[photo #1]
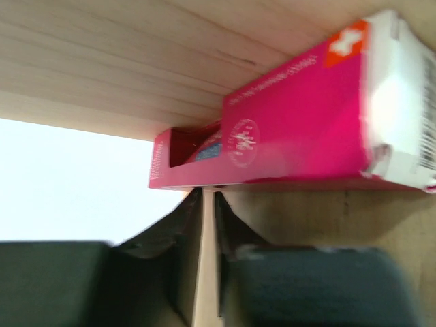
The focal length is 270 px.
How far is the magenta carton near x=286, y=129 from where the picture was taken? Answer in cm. 7.4 cm
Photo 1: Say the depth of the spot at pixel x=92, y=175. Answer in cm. 37.8 cm
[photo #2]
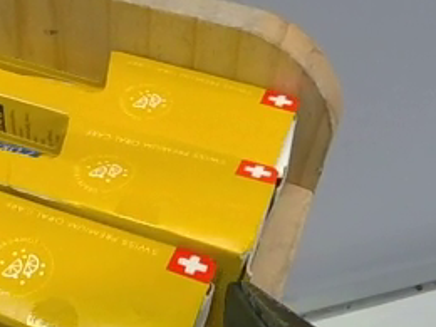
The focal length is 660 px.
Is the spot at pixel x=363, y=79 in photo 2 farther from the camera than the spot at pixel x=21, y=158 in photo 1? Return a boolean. True
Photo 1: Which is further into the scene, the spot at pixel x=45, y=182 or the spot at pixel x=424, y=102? The spot at pixel x=45, y=182
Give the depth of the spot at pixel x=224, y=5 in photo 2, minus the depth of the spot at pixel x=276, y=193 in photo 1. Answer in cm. 8.3 cm
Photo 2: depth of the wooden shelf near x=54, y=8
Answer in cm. 21.6 cm
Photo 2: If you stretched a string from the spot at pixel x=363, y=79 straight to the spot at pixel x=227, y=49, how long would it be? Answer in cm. 35.0 cm
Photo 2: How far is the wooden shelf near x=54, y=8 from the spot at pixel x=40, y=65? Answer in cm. 2.3 cm
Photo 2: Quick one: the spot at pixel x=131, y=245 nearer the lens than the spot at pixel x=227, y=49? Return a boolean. True
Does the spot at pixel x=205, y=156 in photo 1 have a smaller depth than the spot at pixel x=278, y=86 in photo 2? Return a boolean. True
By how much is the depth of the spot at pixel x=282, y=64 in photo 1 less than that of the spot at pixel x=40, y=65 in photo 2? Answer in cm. 15.0 cm
